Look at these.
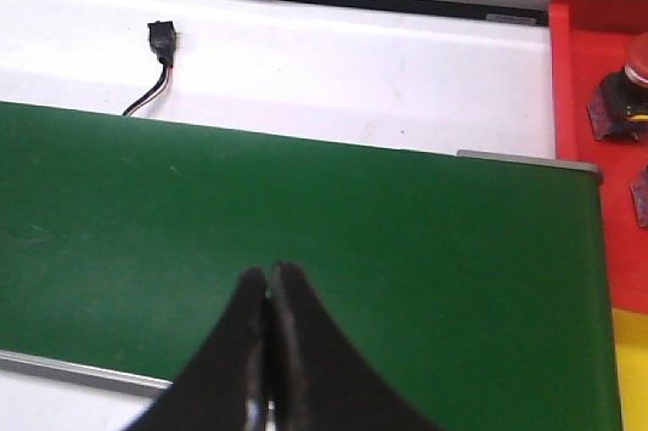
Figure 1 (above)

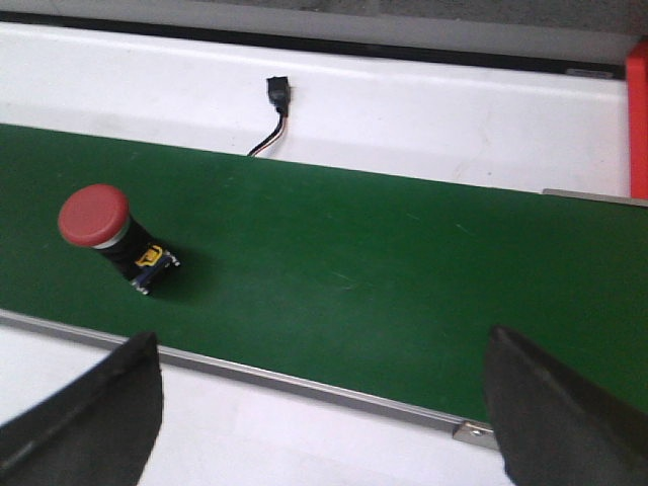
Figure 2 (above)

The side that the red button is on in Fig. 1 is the right.
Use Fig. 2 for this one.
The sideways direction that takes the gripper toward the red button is left.
